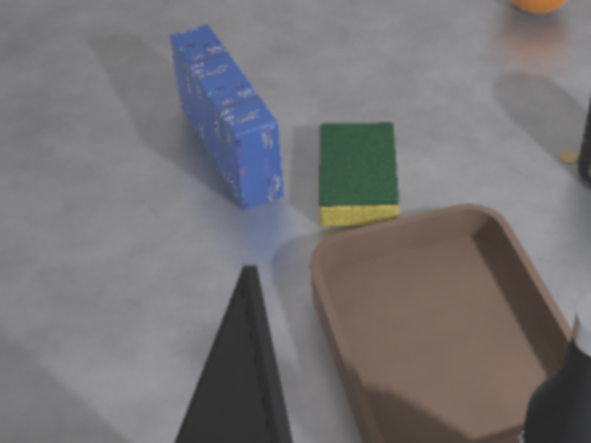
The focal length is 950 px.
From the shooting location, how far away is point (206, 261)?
0.82 m

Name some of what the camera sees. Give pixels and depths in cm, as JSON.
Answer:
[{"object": "sponge", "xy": [358, 173], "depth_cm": 84.0}, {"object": "tray", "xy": [437, 344], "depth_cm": 74.2}]

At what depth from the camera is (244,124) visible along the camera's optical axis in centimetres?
80.4

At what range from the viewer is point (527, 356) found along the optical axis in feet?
2.39

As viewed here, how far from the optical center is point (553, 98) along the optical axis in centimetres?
94.8

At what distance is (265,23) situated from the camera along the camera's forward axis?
3.492ft

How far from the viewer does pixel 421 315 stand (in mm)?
762

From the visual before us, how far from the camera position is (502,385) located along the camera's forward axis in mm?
712

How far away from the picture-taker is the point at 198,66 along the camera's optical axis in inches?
34.05

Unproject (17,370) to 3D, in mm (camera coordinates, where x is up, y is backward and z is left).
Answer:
(-110, -756, 205)
